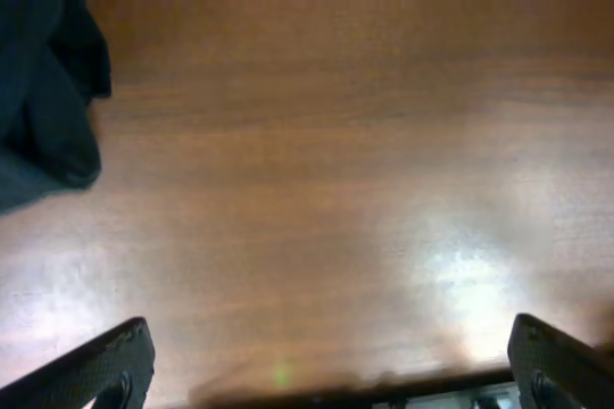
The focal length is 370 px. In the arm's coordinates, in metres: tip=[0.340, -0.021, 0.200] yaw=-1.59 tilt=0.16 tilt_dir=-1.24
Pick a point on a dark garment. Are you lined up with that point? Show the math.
Dark garment: pixel (26, 103)
Going straight down, the gripper lands at: (292, 143)
Error right in the picture ≈ -0.118 m
Error up in the picture ≈ 0.045 m
Picture right, in the arm's axes = (cos(yaw), sin(yaw)) = (cos(-1.59), sin(-1.59)) = (-0.019, -1.000)
Picture up, in the arm's axes = (-sin(yaw), cos(yaw)) = (1.000, -0.019)
Move = error right * picture right + error up * picture up = -0.118 * (-0.019, -1.000) + 0.045 * (1.000, -0.019) = (0.047, 0.117) m
Goal = tip + move = (0.340, -0.021) + (0.047, 0.117) = (0.387, 0.096) m
Length of the move = sqrt(0.047^2 + 0.117^2) = 0.126 m
Lined up (within 0.02 m)? 0.126 >= 0.02, so no
